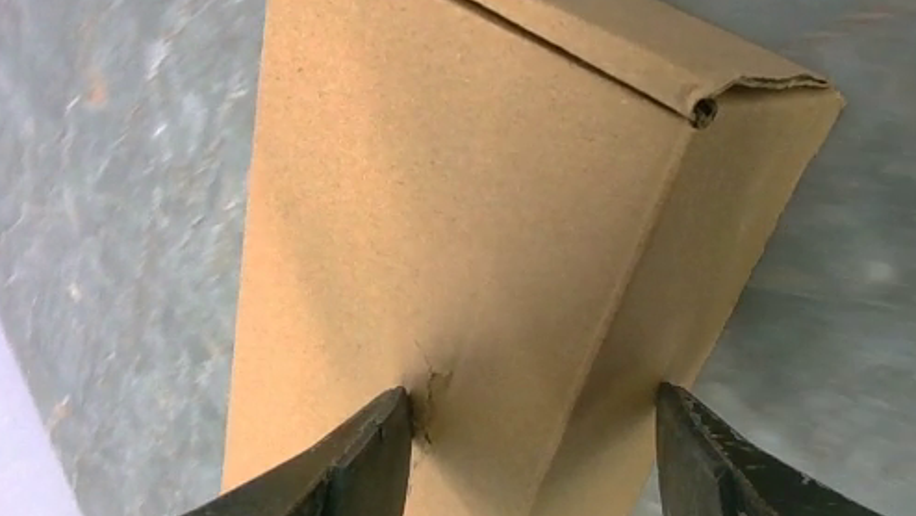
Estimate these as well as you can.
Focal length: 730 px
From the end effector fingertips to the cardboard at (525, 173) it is 5.6 centimetres.
